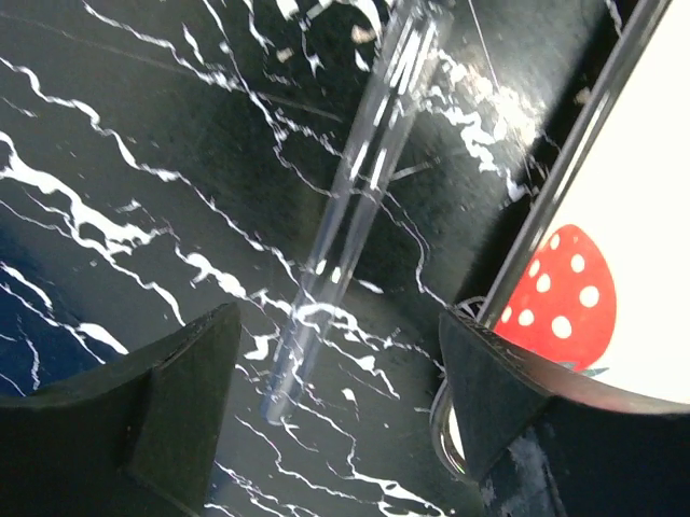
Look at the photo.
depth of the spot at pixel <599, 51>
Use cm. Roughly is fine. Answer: The spot at pixel <599, 51> sits about 13cm away.
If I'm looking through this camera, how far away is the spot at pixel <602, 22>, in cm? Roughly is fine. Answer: 13cm, roughly.
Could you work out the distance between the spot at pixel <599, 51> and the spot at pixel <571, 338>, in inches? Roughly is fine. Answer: Approximately 4in.
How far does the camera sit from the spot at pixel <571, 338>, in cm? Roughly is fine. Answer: 17cm.
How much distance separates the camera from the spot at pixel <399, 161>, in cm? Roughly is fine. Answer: It's roughly 15cm from the lens.
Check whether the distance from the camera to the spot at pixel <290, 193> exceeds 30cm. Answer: no
